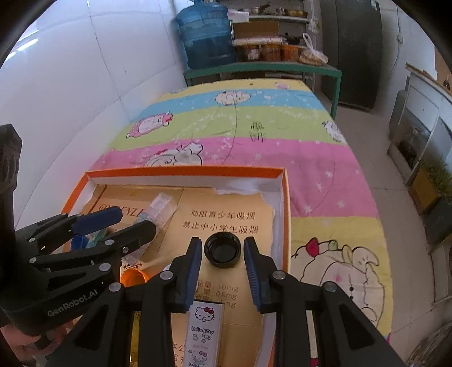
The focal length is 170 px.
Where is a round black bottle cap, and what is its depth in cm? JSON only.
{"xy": [222, 247], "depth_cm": 14.4}
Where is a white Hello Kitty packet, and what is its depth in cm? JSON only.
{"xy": [203, 338], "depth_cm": 9.5}
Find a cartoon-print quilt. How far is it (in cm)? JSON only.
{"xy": [275, 122], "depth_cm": 27.2}
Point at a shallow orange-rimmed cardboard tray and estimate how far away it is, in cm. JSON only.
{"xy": [200, 189], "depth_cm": 19.6}
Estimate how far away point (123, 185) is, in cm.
22.5
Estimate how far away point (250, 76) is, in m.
1.05
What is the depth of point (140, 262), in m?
0.15
